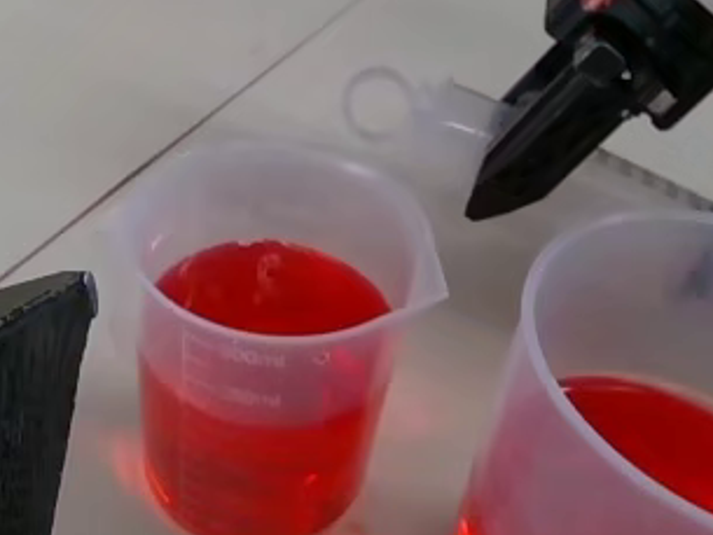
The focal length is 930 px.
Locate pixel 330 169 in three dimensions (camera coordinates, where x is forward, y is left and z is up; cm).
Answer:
(24.8, 0.7, 2.6)

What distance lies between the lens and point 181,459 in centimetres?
23.3

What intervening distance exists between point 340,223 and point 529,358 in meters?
0.093

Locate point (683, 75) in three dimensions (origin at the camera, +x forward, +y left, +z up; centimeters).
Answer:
(29.4, -10.3, 6.1)

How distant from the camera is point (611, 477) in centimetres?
15.7

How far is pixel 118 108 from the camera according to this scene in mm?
397

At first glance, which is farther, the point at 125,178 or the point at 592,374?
the point at 125,178

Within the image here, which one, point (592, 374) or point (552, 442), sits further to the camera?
point (592, 374)

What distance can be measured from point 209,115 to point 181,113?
12mm

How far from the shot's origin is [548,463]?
6.76 inches

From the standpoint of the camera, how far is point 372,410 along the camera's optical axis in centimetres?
23.4

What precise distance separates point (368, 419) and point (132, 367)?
9.3cm

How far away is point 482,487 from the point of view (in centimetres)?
20.2

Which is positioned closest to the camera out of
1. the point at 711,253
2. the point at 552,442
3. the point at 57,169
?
the point at 552,442

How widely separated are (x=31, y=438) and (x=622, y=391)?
184 mm

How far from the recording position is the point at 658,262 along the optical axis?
0.221m

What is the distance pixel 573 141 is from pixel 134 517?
0.184 m

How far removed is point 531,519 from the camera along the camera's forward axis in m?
0.181

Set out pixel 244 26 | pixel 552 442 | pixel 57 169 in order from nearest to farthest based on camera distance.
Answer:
pixel 552 442
pixel 57 169
pixel 244 26

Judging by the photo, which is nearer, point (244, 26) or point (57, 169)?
point (57, 169)

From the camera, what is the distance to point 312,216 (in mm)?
256

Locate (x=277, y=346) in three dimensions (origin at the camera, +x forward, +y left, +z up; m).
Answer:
(0.198, 0.017, -0.017)
